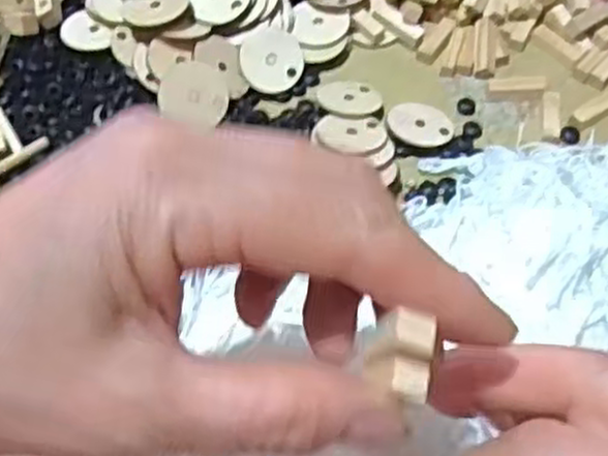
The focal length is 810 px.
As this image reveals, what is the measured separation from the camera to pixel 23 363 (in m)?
0.155

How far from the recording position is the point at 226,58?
42.1cm

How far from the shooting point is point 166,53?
41.1cm

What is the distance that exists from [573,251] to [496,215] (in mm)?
34

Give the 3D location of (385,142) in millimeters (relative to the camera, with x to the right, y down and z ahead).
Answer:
(40, -43, 408)

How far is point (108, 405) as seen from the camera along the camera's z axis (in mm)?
159

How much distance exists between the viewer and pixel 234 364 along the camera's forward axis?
17.2cm

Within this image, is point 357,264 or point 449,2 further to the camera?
point 449,2

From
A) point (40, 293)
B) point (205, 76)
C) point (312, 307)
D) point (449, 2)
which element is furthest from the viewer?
point (449, 2)

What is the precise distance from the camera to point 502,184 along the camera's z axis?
0.363 m

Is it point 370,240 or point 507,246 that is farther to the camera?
point 507,246

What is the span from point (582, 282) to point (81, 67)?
273 millimetres

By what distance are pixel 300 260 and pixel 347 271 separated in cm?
1.1

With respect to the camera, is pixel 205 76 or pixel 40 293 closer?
pixel 40 293

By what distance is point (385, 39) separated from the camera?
45.9 centimetres

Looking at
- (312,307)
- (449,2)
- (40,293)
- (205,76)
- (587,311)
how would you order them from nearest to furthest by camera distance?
1. (40,293)
2. (312,307)
3. (587,311)
4. (205,76)
5. (449,2)

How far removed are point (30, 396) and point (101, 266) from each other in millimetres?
29

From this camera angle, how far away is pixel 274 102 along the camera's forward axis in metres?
0.433

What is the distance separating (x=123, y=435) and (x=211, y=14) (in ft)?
0.998

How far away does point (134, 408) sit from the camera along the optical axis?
16.0cm

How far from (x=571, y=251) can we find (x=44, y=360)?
0.239m

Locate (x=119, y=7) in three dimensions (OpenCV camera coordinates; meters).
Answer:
(-0.096, -0.115, 0.420)

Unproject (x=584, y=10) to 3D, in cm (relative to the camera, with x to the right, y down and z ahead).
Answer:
(15.1, -11.7, 44.7)
